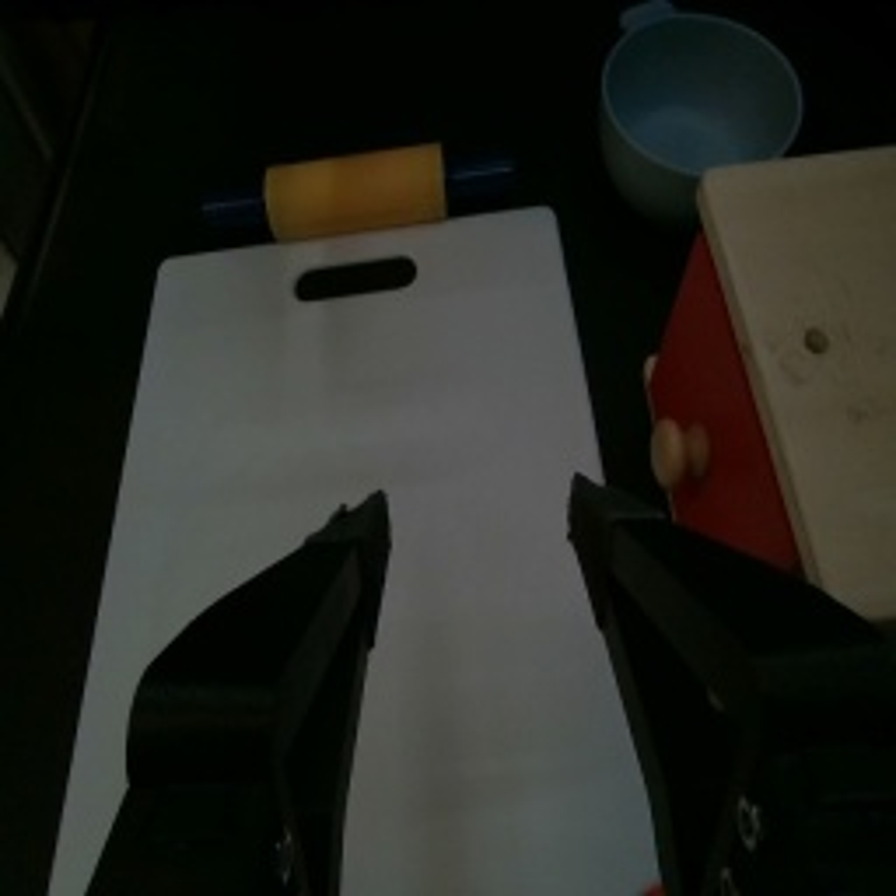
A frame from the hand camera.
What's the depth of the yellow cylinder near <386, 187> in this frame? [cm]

That's 33.5 cm.

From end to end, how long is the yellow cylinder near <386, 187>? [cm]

I make the yellow cylinder near <386, 187> about 10.7 cm.

